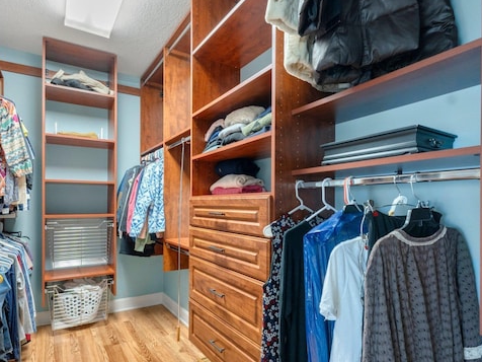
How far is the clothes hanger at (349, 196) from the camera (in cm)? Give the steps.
Edges: (350, 176), (352, 206)
Physical span ~ 11.4 cm
Span in the image = sqrt((352 - 350)**2 + (206 - 176)**2) = 30 px
Focal length ~ 280 px
Depth = focal length * physical span / span in the image = 280 * 11.4 / 30 = 106.4 cm
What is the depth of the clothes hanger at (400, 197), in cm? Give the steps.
Edges: (411, 176), (394, 215)
Physical span ~ 15.4 cm
Span in the image = sqrt((411 - 394)**2 + (215 - 176)**2) = 43 px
Depth = focal length * physical span / span in the image = 280 * 15.4 / 43 = 100.3 cm
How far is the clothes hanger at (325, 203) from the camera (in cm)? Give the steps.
Edges: (327, 177), (312, 219)
Physical span ~ 18.8 cm
Span in the image = sqrt((327 - 312)**2 + (219 - 177)**2) = 45 px
Depth = focal length * physical span / span in the image = 280 * 18.8 / 45 = 117.0 cm
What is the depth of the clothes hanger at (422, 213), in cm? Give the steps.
Edges: (416, 175), (406, 233)
Physical span ~ 20.0 cm
Span in the image = sqrt((416 - 406)**2 + (233 - 175)**2) = 59 px
Depth = focal length * physical span / span in the image = 280 * 20.0 / 59 = 94.9 cm
